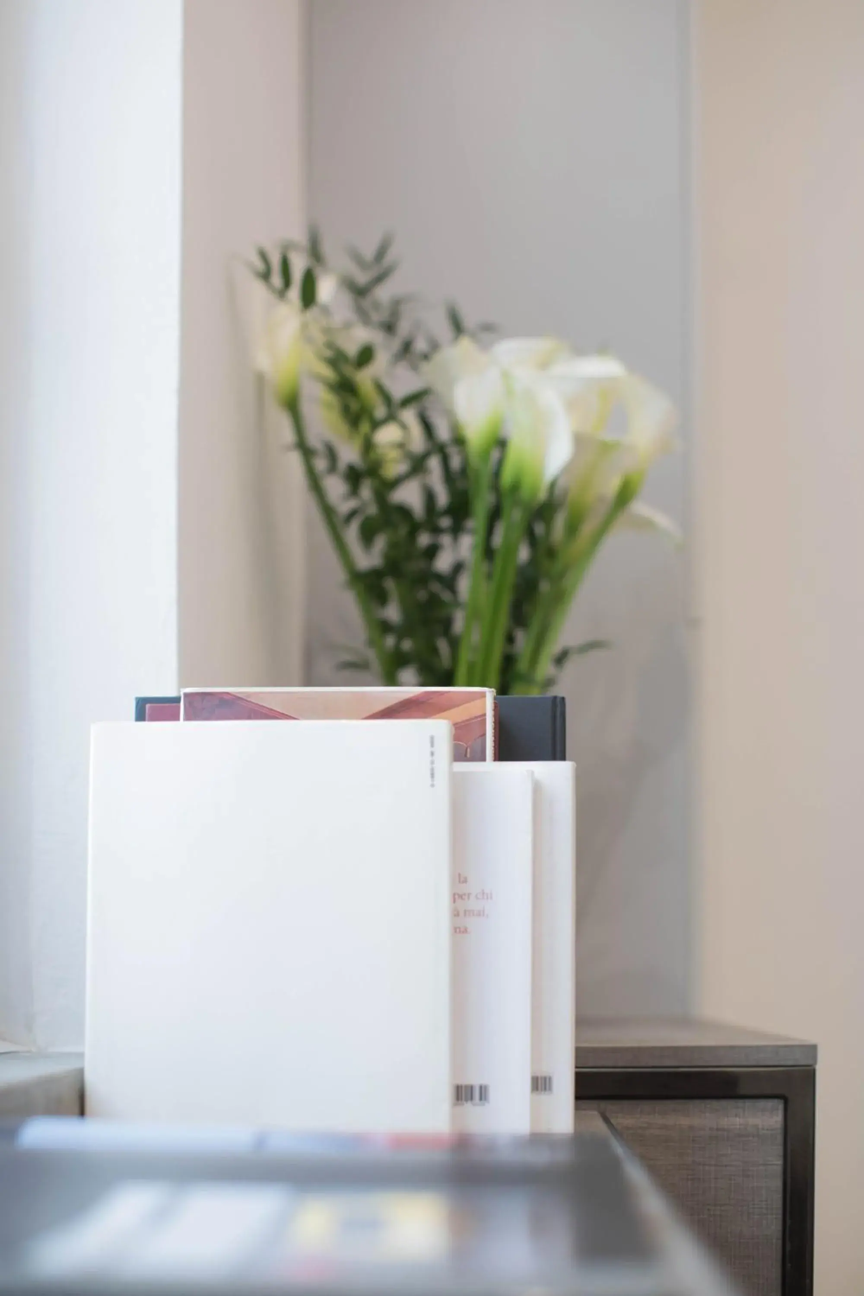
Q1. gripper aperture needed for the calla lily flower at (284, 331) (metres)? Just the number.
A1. 0.06

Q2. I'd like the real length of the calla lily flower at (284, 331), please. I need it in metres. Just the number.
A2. 0.11

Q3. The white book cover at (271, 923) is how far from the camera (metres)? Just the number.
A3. 1.25

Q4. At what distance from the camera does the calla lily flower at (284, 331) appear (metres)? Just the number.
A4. 1.77

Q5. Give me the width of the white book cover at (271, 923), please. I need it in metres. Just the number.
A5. 0.24

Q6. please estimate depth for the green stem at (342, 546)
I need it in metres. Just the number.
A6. 1.87

